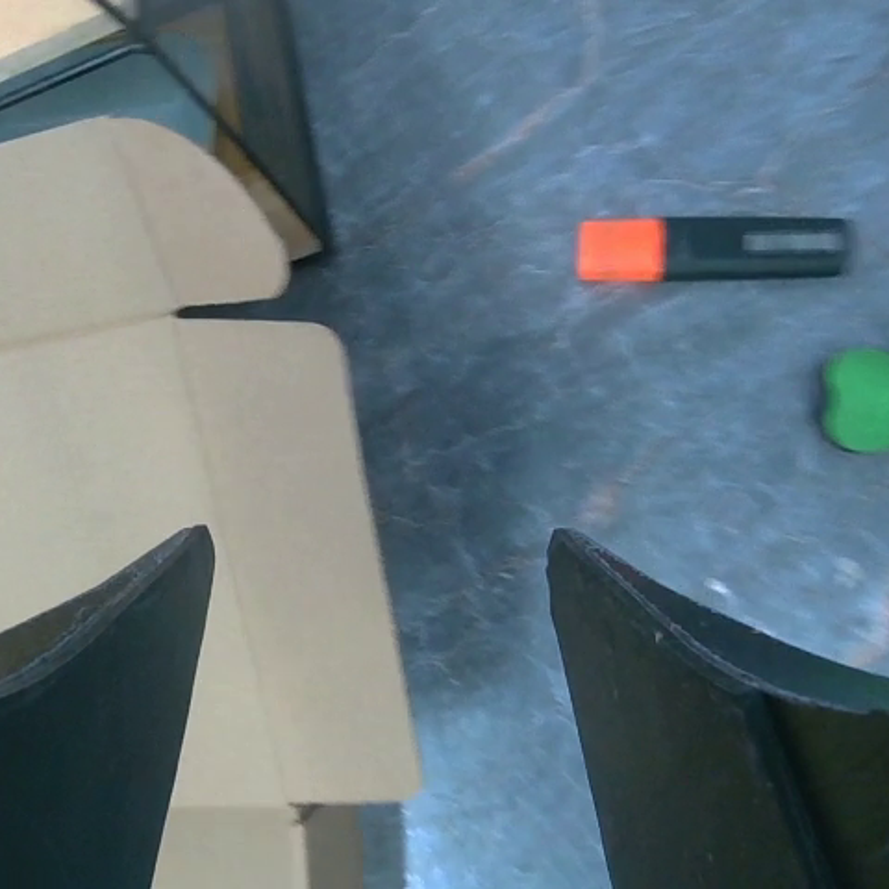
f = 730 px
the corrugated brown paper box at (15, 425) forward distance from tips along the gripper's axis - 88 mm
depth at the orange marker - 298 mm
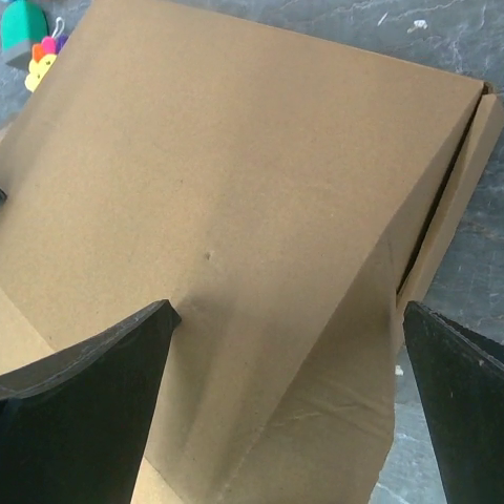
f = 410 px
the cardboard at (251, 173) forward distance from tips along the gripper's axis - 50 mm
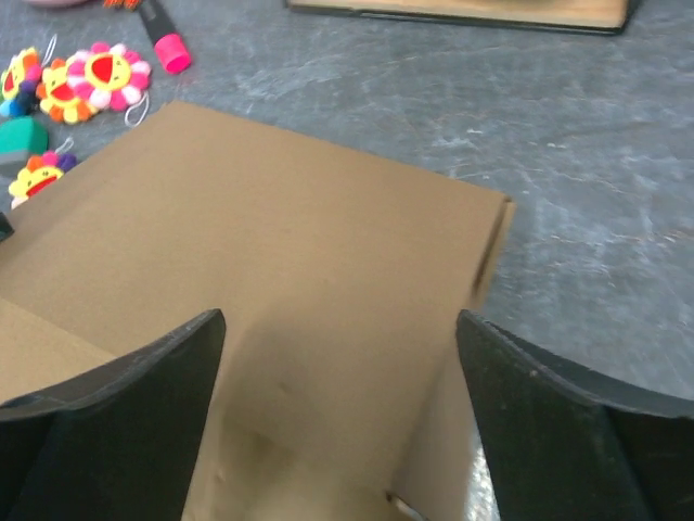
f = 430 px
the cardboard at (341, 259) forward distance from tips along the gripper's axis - 53 mm
